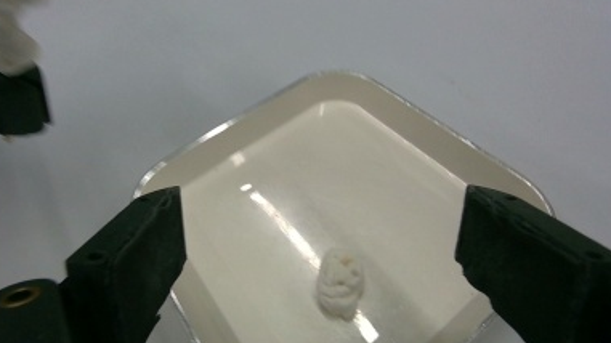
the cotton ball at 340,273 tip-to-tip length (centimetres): 2.5
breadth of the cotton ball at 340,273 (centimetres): 1.7
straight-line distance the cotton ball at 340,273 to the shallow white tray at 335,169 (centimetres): 6.3
